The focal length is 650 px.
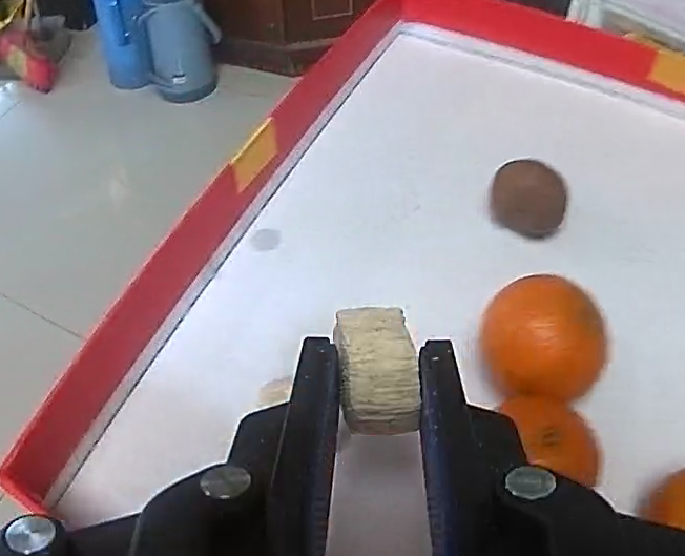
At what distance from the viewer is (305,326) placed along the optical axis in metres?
0.19

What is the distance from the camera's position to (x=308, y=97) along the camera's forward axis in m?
0.22

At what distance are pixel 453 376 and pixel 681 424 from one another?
9.9 centimetres

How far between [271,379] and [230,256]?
0.150 ft

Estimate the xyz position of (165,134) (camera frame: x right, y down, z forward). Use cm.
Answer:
(-42.9, -33.7, 149.4)

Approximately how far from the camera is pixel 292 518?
7.9cm

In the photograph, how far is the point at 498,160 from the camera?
0.23 m

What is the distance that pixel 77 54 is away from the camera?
1.77 m

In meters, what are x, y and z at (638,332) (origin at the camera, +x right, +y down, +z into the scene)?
(0.090, 0.019, 0.185)

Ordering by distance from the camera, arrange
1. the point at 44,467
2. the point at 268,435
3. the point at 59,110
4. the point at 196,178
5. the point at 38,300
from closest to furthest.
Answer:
the point at 268,435 → the point at 44,467 → the point at 38,300 → the point at 196,178 → the point at 59,110

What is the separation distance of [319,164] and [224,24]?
4.933ft

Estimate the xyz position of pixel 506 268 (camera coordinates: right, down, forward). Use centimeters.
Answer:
(5.2, -0.2, 20.0)

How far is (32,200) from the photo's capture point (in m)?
1.37

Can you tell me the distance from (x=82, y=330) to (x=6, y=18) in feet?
4.28

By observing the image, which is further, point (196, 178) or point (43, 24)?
point (43, 24)

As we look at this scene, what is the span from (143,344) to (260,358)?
0.107ft

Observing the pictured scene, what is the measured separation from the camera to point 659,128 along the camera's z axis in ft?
0.82

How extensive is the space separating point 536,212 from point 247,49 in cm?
154.6

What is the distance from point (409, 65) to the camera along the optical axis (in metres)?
0.27

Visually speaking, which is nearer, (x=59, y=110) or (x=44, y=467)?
(x=44, y=467)

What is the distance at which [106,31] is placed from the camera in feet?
4.90

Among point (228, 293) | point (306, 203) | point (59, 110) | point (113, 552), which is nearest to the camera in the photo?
point (113, 552)
